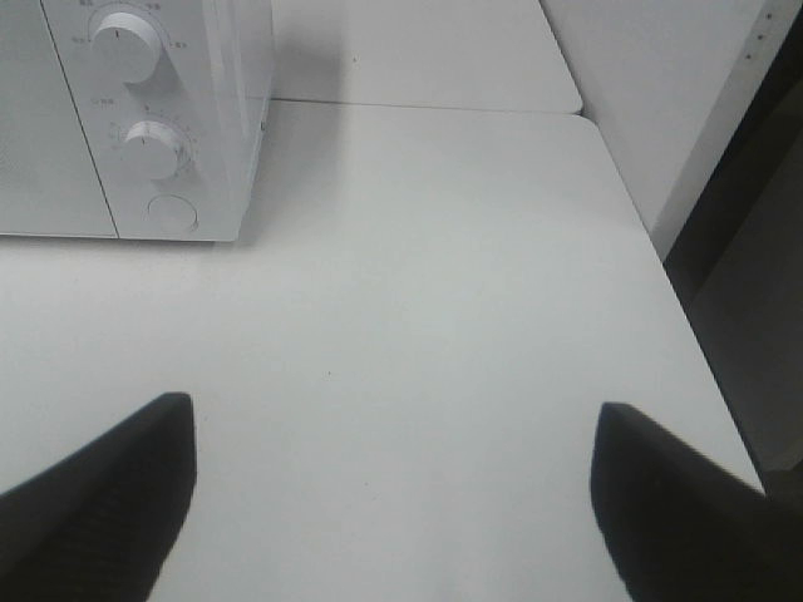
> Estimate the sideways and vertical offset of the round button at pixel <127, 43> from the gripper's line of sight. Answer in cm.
Left by 15.4 centimeters, up by 6.9 centimeters.
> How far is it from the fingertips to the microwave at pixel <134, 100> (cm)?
Roughly 36.9 centimeters.
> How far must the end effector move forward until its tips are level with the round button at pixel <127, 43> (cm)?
Roughly 29.4 centimeters.
